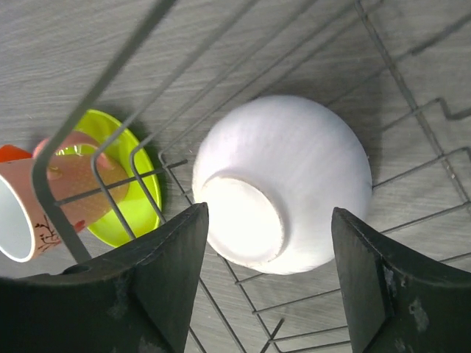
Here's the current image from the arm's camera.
For it to be horizontally centred in the picture, the pink mug would have to travel to the right.
compared to the pink mug, the lime-green plate at (97, 124) is more to the right in this shot.
To reach the pink mug, the white bowl at (282, 167) would have to move horizontally in the image, toward the left.
Along the image's vertical axis, the pink mug is displaced from the white bowl at (282, 167) in this direction: down.
Toward the lime-green plate at (97, 124), the pink mug must move in the image in this vertical direction: up.
Pushing the white bowl at (282, 167) to the lime-green plate at (97, 124) moves it, in depth from the camera, farther
Camera depth of the white bowl at (282, 167) relative to the pink mug: closer.
